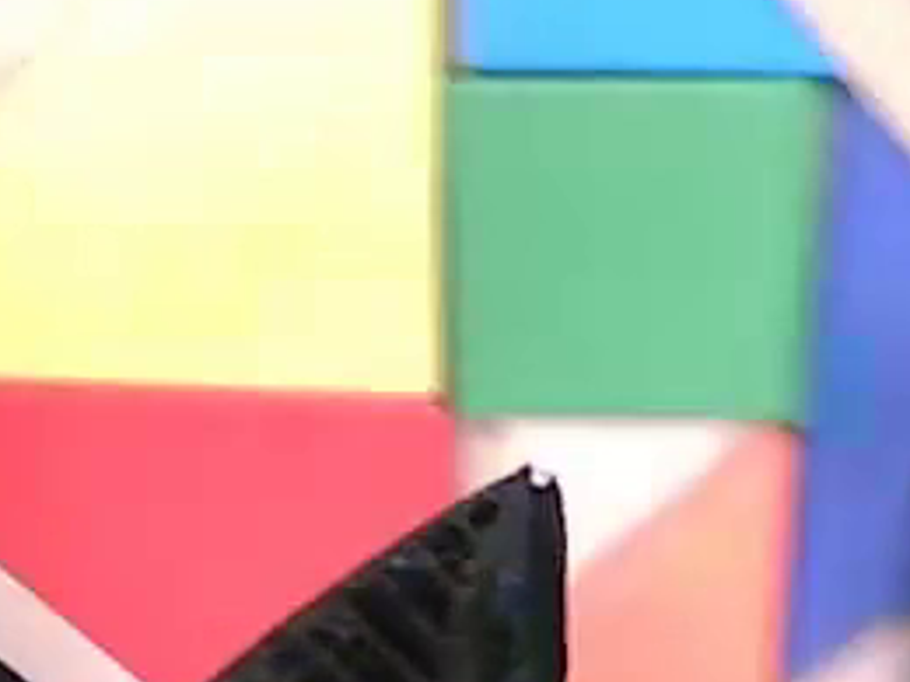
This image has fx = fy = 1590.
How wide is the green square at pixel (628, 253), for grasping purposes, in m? 0.035 m
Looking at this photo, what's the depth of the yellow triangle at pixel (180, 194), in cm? 15.5 cm
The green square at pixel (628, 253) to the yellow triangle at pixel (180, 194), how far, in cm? 4.4 cm
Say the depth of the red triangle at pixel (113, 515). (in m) 0.169 m
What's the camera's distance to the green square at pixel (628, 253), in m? 0.153 m
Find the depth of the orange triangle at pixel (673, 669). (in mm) 172 mm
